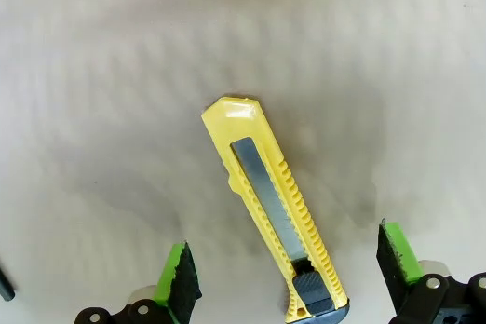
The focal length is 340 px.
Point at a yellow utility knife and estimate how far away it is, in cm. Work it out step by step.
Position in the image: (260, 176)
Opposite edges: (254, 221), (303, 200)
Apparent size = √((303 − 254)² + (221 − 200)²) = 53 px
Real size ≈ 2.3 cm
Depth = focal length × real size ÷ apparent size = 340 × 2.3 ÷ 53 = 14.8 cm
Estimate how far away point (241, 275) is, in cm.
16.8
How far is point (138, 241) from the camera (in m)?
0.16
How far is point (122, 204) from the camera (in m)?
0.15
